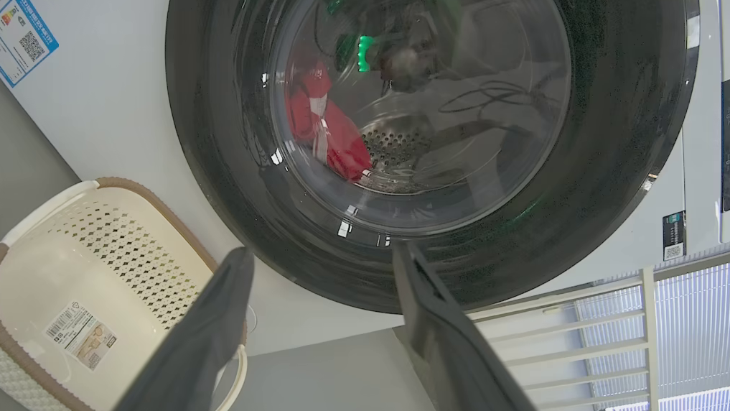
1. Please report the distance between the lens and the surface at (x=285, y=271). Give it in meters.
0.408
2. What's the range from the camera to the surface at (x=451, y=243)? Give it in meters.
0.399
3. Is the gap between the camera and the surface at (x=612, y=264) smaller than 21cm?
no
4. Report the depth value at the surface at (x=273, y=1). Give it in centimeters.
29.6
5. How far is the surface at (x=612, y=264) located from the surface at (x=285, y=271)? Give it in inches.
15.0
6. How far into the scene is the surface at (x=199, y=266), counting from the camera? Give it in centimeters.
46.1
